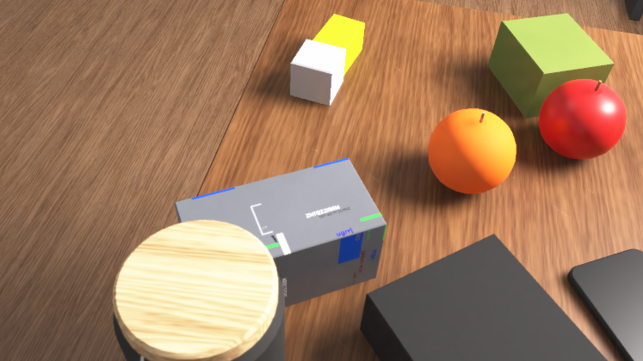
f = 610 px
Q: Which is closer: the block at column 317, row 71, the box at column 304, row 226?
A: The box
Q: Could you work out the distance between the jar at column 202, row 316 and the spot at column 641, row 72?
A: 22.9 inches
Q: What depth does the camera see the jar at column 202, row 316 at?
A: 10.9 inches
Q: What's the distance to the spot at column 157, row 357 from the camera position?
A: 10.6 inches
Q: Quick one: depth of the spot at column 457, row 163?
A: 19.0 inches
